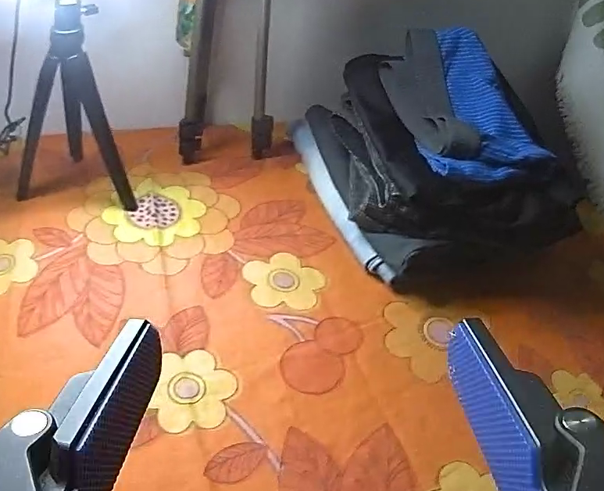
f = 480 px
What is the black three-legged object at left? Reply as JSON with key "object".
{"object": "tripod"}
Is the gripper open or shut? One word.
Open
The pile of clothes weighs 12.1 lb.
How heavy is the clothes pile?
12.1 lb
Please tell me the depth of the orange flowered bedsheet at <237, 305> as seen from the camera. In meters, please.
0.356
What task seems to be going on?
Clothes seem to be getting folded and stacked in a pile.
